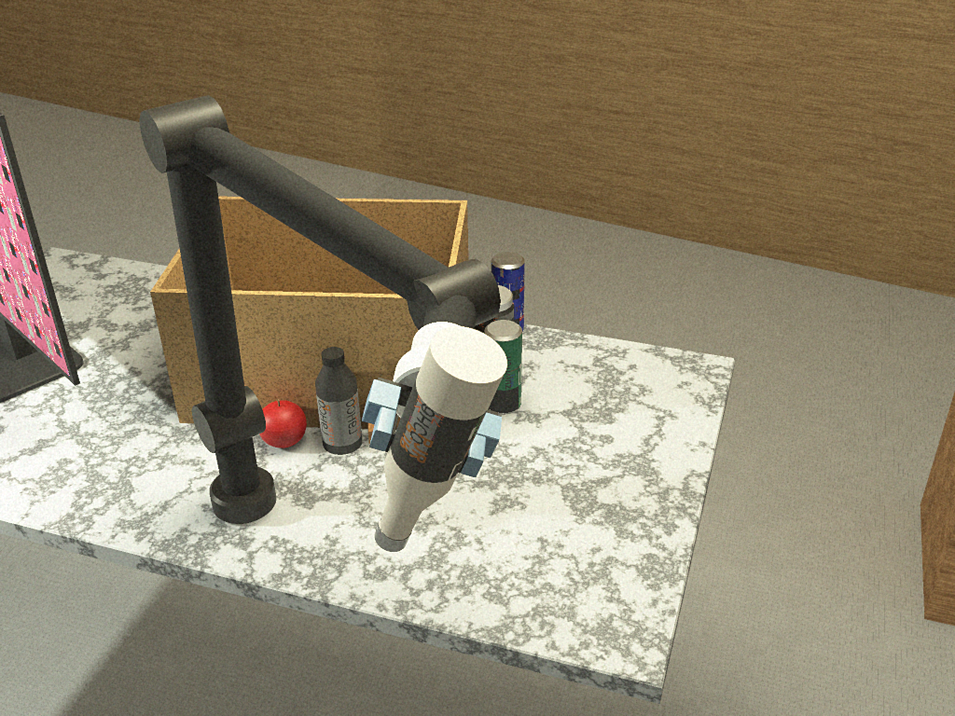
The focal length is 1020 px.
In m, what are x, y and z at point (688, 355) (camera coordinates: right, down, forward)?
(0.333, -0.004, 1.603)

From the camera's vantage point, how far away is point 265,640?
7.680 ft

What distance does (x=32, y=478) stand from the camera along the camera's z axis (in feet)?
4.519

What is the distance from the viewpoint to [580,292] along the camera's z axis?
143.38 inches

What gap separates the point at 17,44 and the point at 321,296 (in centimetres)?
474.3

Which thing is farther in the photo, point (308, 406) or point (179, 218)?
point (308, 406)

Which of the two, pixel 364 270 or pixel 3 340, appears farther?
pixel 3 340

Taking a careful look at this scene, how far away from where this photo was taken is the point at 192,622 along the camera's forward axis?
2391mm

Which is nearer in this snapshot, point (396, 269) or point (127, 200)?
point (396, 269)

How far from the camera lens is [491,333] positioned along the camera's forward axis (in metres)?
1.416

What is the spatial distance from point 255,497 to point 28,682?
1318 mm

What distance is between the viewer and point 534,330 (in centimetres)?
167.1

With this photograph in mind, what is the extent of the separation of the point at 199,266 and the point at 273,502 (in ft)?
1.199

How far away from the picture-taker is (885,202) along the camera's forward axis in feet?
11.551

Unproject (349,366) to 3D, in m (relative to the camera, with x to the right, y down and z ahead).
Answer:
(-0.176, 0.012, 1.399)

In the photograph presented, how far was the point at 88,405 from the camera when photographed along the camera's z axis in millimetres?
1516

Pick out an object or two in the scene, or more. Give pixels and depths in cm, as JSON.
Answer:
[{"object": "bottle", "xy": [338, 404], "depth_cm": 136.2}]

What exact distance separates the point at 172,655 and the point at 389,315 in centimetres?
134.0
